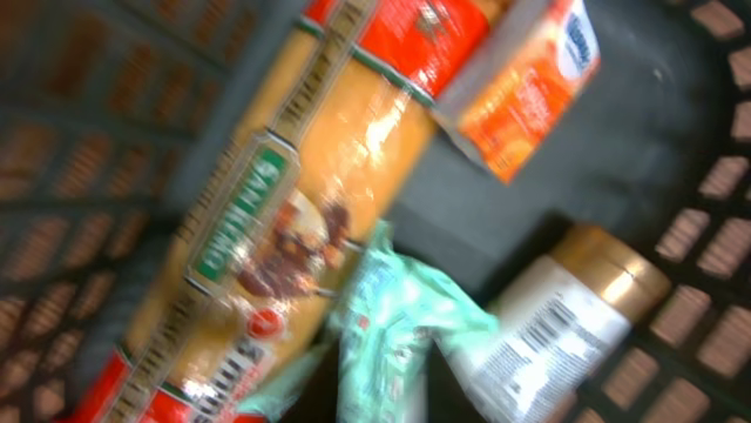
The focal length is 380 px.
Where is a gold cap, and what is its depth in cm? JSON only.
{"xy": [601, 260], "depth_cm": 17.8}
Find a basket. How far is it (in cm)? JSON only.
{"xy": [132, 74], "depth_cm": 12.7}
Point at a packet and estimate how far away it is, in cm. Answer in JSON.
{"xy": [528, 72], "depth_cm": 16.0}
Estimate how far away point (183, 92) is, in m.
0.155
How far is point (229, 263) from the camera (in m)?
0.178
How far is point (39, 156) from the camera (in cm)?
11.4
